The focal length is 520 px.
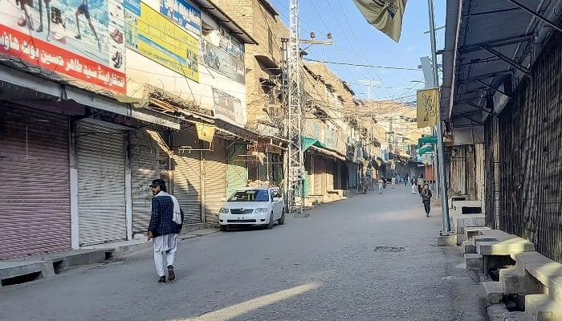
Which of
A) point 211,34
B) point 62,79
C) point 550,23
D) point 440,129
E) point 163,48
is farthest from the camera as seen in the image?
point 211,34

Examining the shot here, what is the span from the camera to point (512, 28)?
265 inches

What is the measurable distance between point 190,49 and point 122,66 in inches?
206

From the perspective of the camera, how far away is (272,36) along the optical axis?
34.1 m

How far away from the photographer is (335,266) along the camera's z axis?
34.4 ft

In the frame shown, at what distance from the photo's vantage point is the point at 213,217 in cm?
2266

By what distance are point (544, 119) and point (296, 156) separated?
23866 mm

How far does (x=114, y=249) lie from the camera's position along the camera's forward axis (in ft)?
44.0

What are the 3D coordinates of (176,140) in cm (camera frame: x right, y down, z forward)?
(-394, -74, 1969)

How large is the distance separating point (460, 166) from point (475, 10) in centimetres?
2529

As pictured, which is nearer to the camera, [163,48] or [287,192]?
[163,48]

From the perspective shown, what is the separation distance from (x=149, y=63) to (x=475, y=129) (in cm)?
1073

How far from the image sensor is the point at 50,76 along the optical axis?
32.9 feet

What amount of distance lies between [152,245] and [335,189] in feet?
126

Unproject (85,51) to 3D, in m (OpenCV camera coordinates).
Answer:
(-5.04, -2.81, 13.48)

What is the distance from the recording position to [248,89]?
2991 centimetres

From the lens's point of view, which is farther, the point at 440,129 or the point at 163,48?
the point at 163,48

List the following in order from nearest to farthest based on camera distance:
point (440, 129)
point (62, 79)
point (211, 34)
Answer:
point (62, 79) → point (440, 129) → point (211, 34)

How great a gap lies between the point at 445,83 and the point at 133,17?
11.0 meters

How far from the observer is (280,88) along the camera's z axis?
32250mm

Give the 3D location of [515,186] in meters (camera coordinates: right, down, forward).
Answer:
(4.13, 0.46, 9.23)

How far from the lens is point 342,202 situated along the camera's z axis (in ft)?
130
